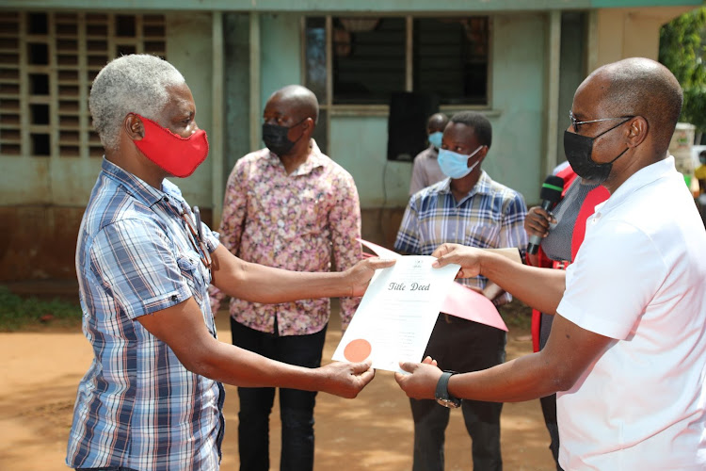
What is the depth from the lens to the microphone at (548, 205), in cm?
350.6
